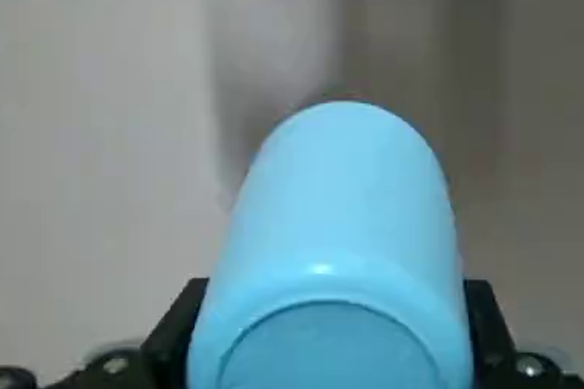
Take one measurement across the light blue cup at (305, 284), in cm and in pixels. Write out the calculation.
Physical size ≈ 5.1 cm
Opposite edges: (210, 284), (461, 284)
Size in the image = 461 - 210 = 251 px
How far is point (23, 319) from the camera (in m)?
0.248
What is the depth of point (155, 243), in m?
0.241
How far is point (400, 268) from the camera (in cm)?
11.2
